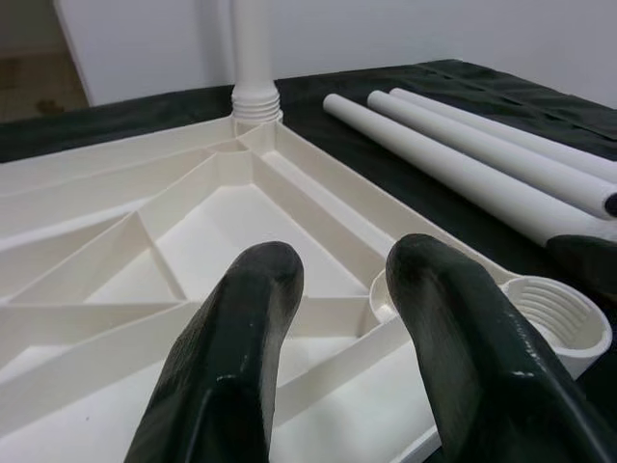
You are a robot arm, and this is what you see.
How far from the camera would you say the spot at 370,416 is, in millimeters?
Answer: The spot at 370,416 sits about 172 millimeters away.
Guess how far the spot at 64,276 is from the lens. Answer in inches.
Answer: Somewhere near 9.0 inches.
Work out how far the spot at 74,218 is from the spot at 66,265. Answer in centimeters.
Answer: Looks like 7.6 centimeters.
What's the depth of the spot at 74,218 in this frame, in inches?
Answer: 11.6 inches from the camera.
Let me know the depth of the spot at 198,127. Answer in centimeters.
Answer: 37.4 centimeters.
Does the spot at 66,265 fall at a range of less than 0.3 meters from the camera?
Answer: yes
